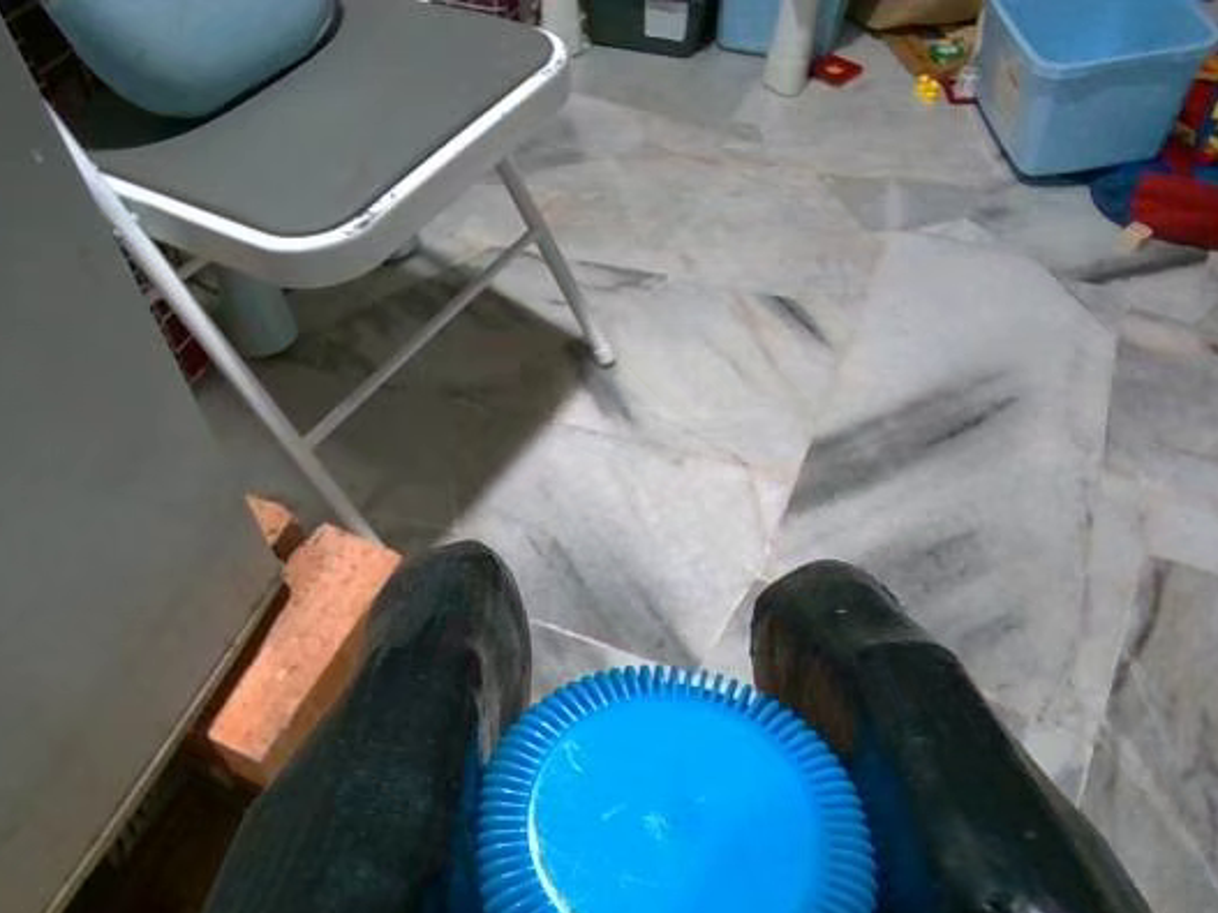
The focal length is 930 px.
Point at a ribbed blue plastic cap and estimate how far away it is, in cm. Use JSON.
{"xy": [678, 865], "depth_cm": 6.6}
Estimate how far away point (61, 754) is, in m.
0.58
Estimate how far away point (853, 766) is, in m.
0.07
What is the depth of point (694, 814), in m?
0.07
